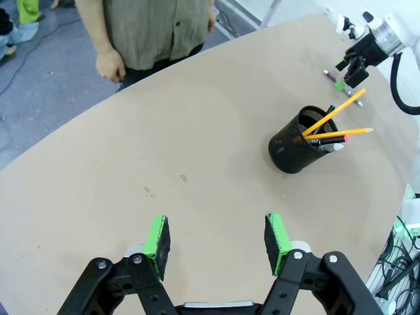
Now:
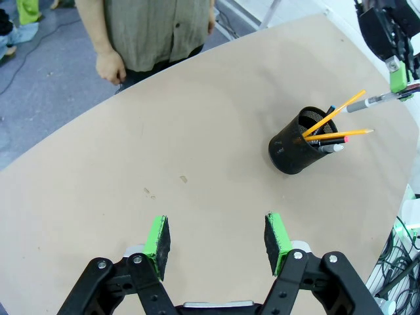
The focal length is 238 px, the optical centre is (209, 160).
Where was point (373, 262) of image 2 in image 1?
[373, 262]
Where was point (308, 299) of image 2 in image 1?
[308, 299]
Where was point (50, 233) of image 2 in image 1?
[49, 232]
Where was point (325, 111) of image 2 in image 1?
[325, 110]
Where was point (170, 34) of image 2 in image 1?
[170, 33]
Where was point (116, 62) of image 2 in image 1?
[116, 60]
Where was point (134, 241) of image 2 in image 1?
[134, 241]
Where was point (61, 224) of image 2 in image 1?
[61, 223]
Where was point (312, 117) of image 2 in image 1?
[312, 116]
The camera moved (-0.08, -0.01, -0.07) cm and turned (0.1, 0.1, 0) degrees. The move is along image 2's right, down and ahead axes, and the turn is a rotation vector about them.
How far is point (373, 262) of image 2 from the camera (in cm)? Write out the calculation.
Same point in image 1: (373, 262)
Lens distortion: too large to triangulate
Depth ≈ 38.9 cm
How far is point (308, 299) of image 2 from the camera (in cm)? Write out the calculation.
Same point in image 1: (308, 299)
Lens distortion: too large to triangulate
Depth ≈ 33.4 cm
